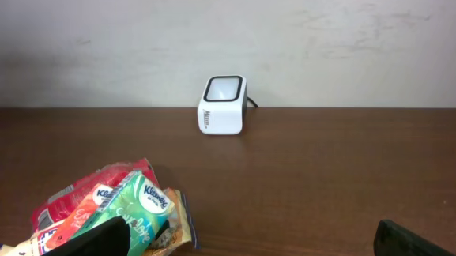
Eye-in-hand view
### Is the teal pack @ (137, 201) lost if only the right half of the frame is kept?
yes

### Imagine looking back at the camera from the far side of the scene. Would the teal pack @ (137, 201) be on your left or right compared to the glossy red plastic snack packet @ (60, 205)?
left

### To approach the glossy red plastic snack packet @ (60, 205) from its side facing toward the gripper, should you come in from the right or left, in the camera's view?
right

